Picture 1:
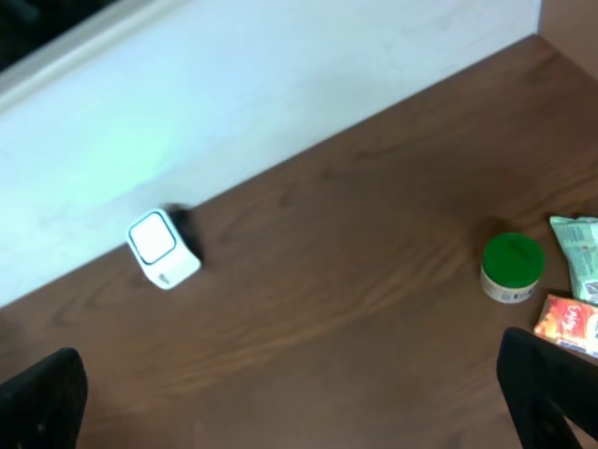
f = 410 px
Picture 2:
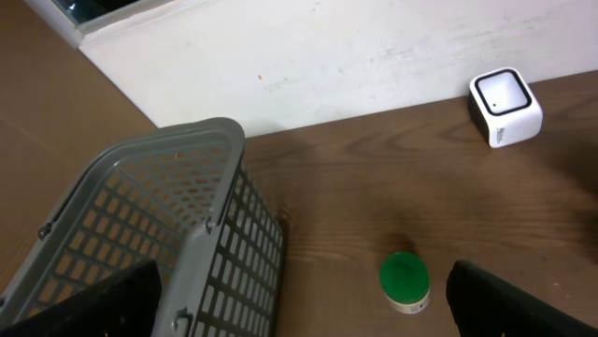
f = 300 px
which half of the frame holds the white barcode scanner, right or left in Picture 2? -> right
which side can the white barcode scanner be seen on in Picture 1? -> left
